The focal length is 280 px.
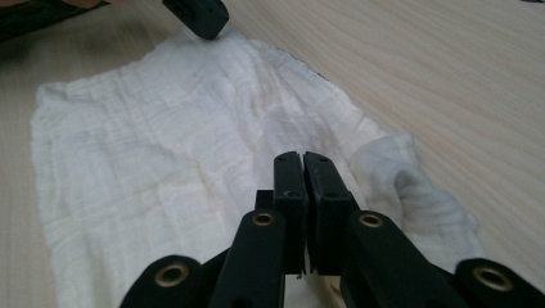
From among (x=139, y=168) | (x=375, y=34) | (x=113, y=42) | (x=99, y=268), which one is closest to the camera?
(x=99, y=268)

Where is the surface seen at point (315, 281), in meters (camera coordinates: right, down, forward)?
(0.018, 0.053, 0.115)

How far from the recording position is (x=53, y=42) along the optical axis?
0.275 m

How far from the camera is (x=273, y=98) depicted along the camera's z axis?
0.579ft

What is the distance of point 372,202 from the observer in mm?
110

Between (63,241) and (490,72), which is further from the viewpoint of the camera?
(490,72)

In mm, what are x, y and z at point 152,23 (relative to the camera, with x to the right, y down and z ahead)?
(-118, -129, 274)

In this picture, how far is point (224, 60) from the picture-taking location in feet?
0.676

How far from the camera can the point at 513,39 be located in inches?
8.23

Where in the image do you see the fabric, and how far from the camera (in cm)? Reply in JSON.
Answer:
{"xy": [160, 148], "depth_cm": 18.6}

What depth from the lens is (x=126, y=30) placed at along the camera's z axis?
0.272 meters

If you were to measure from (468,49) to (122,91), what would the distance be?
268mm

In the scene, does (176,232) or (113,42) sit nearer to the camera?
(176,232)

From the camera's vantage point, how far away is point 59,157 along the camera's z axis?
0.191 metres

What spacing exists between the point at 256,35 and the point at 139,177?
154 millimetres

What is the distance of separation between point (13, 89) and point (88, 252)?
188 millimetres

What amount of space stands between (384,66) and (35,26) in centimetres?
34.3

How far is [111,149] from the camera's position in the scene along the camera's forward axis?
0.623ft
